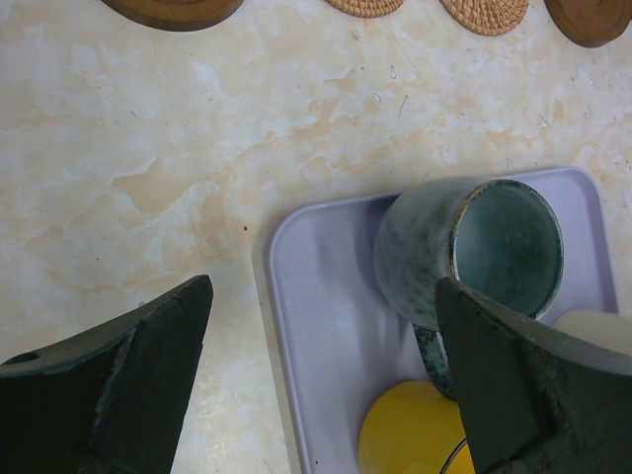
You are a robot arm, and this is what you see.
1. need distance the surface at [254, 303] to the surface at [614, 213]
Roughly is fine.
35 cm.
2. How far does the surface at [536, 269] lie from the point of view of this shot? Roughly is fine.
22 cm.
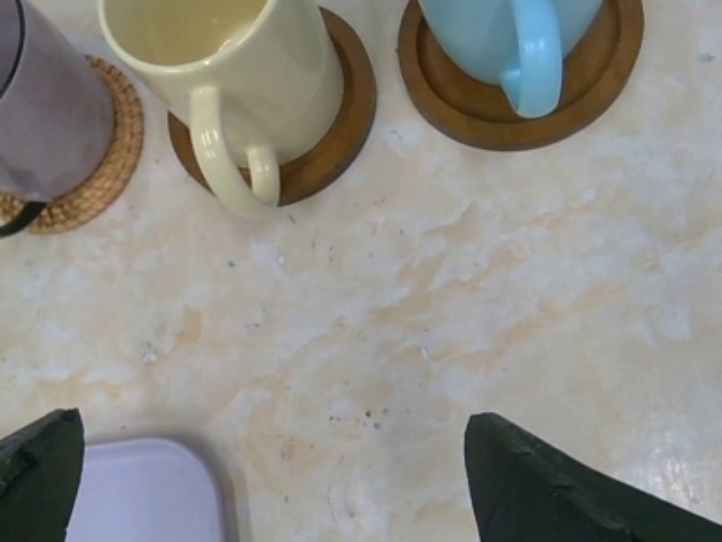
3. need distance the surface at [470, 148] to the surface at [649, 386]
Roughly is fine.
13 cm.
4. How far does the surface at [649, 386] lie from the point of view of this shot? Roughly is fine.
30 cm.
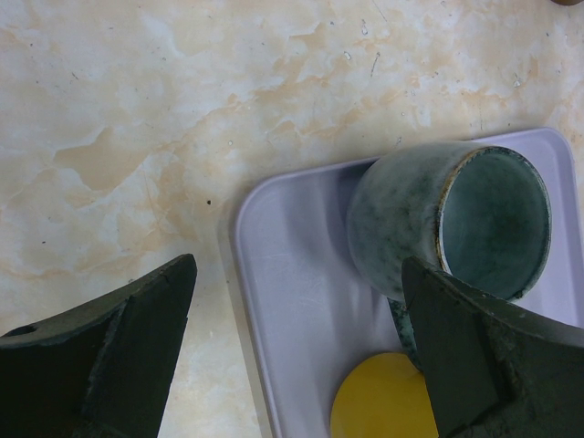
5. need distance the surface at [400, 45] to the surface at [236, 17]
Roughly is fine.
12 cm.
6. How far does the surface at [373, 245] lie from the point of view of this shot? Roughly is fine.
19 cm.
